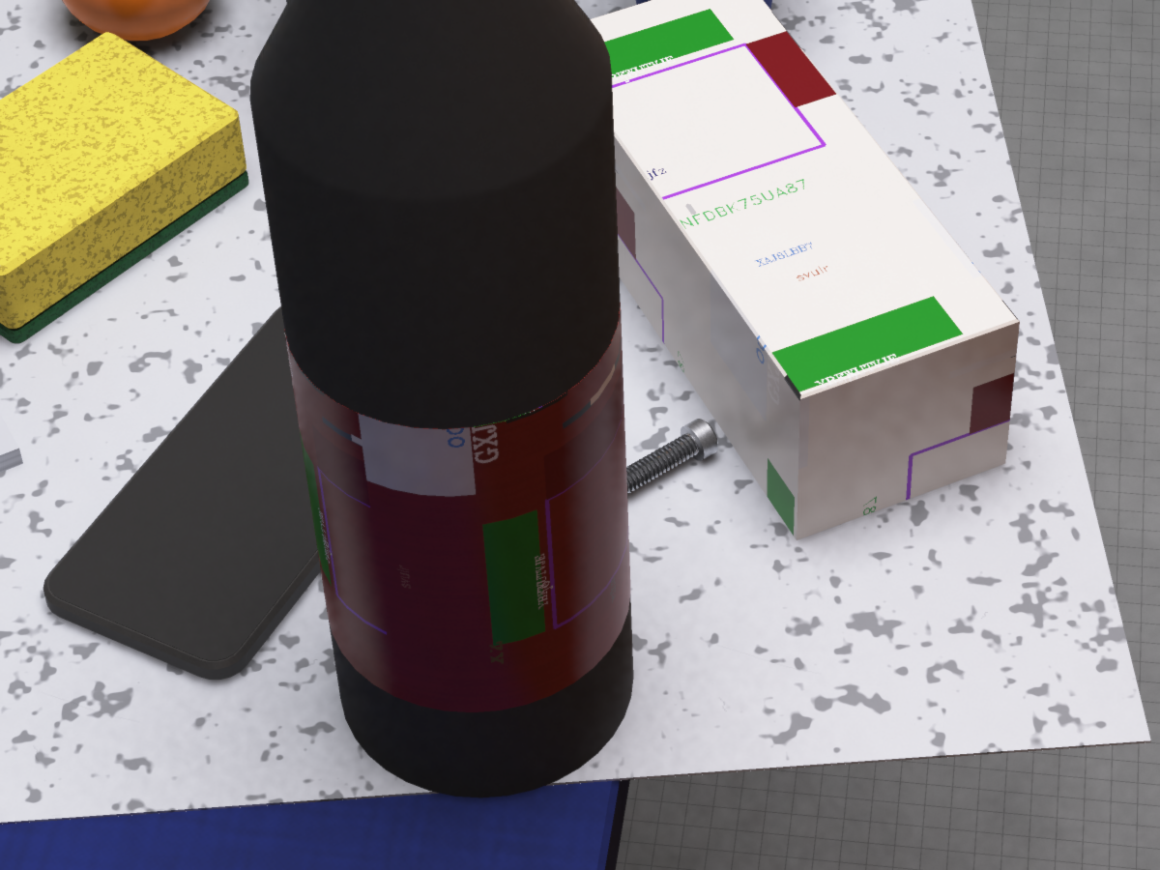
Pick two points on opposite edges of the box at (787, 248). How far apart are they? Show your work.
Real size ~ 9.8 cm
Opposite edges: (659, 335), (900, 172)
Size in pixels = sqrt((900 - 659)**2 + (335 - 172)**2) = 291 px
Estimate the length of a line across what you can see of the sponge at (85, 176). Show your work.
Real size ~ 7.6 cm
Opposite edges: (22, 85), (142, 257)
Size in pixels = sqrt((142 - 22)**2 + (257 - 85)**2) = 210 px
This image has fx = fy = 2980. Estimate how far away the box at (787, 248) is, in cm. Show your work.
Distance = focal length * real size / size in pixels = 2980 * 9.8 / 291 = 100.4 cm
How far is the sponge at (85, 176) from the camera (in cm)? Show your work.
Distance = focal length * real size / size in pixels = 2980 * 7.6 / 210 = 107.8 cm
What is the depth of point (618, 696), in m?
0.867
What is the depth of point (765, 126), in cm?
96.1
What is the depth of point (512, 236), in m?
0.707
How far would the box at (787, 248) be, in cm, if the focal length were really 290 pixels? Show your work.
Distance = focal length * real size / size in pixels = 290 * 9.8 / 291 = 9.8 cm
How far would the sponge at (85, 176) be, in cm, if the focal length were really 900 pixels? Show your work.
Distance = focal length * real size / size in pixels = 900 * 7.6 / 210 = 32.6 cm
